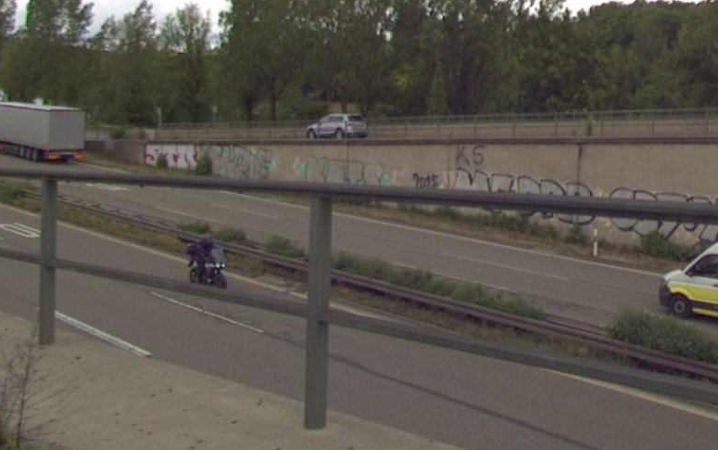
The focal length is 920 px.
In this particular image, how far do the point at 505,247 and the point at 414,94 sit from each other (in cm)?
3398

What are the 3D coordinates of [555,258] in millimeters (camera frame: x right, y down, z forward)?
(8105, 1373, 37924)

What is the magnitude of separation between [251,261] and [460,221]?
14097 millimetres

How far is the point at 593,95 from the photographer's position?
170 feet

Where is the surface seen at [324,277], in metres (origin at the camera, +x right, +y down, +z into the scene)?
(-1.04, 1.60, 30.60)

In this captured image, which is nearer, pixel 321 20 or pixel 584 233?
pixel 584 233

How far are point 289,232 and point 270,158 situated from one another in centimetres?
1567

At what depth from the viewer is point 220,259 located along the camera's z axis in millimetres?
34494

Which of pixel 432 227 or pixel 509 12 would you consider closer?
pixel 432 227

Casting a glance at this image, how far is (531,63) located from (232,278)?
26427 mm

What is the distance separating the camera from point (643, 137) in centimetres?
4476

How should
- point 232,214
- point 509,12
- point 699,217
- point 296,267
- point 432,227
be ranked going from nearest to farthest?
point 296,267 → point 699,217 → point 432,227 → point 232,214 → point 509,12

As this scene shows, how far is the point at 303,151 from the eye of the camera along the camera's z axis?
5551cm

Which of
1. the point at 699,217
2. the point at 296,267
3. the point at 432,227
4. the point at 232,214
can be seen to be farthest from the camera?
the point at 232,214

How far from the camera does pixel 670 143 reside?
3637 centimetres

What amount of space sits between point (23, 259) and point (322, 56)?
3688 centimetres

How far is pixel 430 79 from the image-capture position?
68.0m

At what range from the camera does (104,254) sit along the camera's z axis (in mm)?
37122

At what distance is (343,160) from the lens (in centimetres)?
5268

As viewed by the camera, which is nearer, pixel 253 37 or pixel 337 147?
pixel 337 147

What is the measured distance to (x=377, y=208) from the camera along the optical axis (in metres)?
50.4

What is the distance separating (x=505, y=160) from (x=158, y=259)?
696 inches

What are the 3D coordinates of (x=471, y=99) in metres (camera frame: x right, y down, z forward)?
(8.16, -8.77, 66.35)
